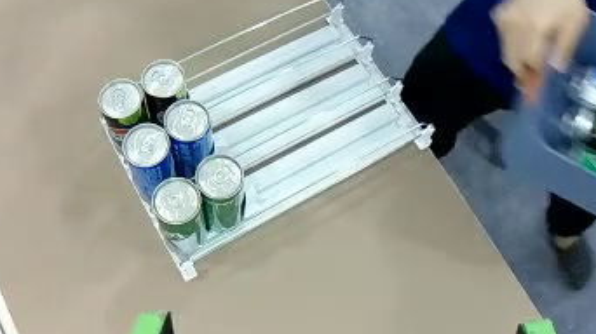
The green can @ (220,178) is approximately 4.4 centimetres in width.
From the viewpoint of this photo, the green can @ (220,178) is 65.7 centimetres away.
